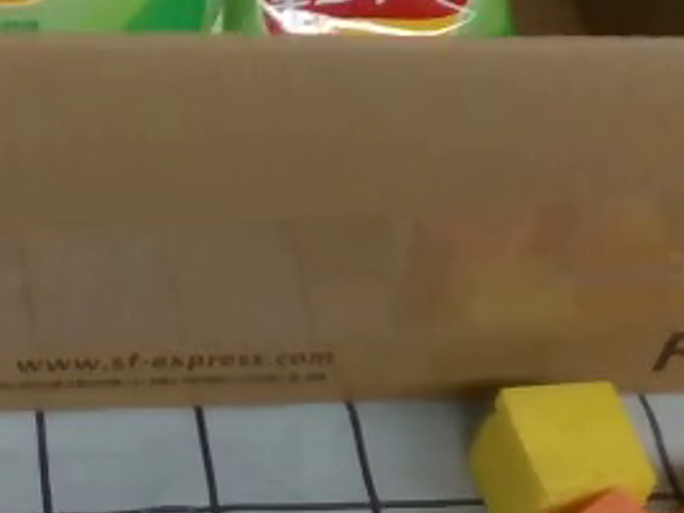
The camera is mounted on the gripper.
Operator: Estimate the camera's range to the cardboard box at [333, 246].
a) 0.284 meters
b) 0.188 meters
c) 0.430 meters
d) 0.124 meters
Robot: c
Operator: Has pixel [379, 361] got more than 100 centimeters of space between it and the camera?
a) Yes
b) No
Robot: b
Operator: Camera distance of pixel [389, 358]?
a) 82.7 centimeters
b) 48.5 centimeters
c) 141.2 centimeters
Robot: b
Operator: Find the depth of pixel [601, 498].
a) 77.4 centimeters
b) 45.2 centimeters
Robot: b
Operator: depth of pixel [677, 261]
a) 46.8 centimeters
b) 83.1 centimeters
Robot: a
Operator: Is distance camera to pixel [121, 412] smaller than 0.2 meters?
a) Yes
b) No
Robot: b
